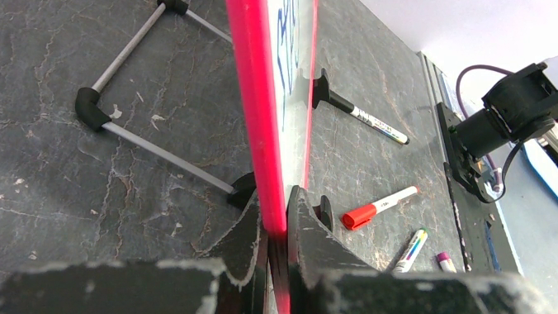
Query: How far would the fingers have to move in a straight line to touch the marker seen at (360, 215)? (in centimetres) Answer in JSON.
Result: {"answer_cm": 15.5}
